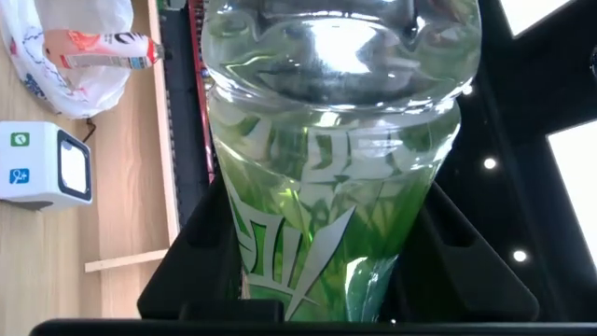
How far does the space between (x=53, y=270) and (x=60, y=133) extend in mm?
219

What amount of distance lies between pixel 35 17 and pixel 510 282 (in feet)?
1.983

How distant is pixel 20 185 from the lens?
1.141 feet

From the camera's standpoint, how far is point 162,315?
0.065 m

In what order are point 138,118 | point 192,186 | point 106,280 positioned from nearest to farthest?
point 106,280 < point 138,118 < point 192,186

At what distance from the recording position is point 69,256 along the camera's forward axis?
52.6 centimetres

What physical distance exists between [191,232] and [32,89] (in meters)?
0.529

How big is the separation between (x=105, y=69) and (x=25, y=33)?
198mm

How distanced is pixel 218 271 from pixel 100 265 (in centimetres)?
66.4

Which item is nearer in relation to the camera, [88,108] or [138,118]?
[88,108]

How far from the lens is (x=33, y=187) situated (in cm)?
35.3

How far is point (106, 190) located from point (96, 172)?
51 mm

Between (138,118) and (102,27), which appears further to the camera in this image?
(138,118)

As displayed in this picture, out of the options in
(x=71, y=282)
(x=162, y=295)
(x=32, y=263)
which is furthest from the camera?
(x=71, y=282)

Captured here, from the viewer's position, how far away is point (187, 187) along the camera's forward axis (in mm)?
2250

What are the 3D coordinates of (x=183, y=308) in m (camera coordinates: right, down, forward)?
(-0.024, 0.029, 0.064)

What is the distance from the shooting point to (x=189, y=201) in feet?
7.311

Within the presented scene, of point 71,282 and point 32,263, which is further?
point 71,282

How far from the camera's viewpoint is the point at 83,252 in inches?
23.20

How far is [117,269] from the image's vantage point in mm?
676

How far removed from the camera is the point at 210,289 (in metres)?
0.071

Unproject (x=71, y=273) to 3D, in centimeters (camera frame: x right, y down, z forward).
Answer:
(-38.6, 17.7, 52.1)

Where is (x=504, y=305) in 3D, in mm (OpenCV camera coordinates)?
(44, 29, 65)
